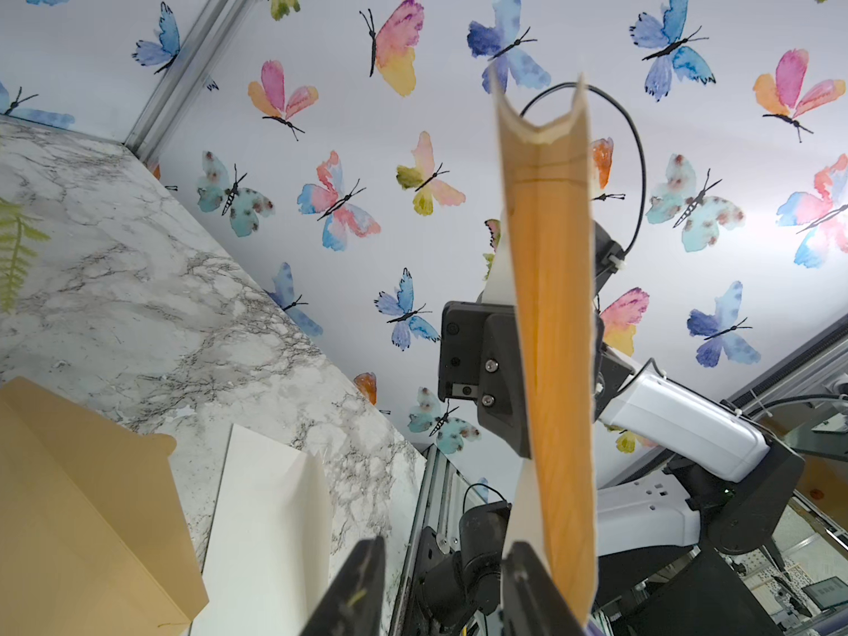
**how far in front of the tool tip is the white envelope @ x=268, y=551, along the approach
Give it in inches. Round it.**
7 in.

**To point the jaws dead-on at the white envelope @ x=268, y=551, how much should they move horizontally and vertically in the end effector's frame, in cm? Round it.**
Left 17 cm and down 25 cm.

